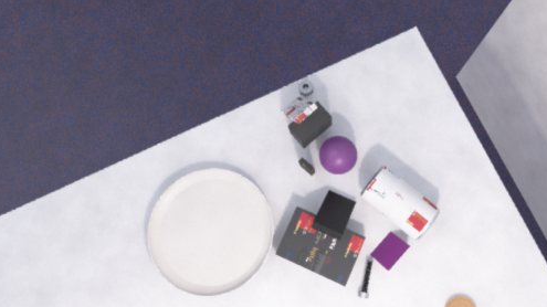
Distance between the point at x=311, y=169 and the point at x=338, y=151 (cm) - 6 centimeters
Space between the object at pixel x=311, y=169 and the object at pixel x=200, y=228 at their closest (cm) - 8 centimeters
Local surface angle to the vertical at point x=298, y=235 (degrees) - 90 deg
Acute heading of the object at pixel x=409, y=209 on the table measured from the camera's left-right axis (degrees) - 40 deg
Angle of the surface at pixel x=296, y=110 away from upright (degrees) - 28 deg
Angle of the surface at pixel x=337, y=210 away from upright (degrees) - 49 deg
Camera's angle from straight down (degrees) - 11 deg
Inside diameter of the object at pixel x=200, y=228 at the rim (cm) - 21 centimeters
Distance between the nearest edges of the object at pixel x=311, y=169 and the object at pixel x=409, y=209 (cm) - 9 centimeters
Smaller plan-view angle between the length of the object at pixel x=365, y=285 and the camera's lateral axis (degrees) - 76 deg
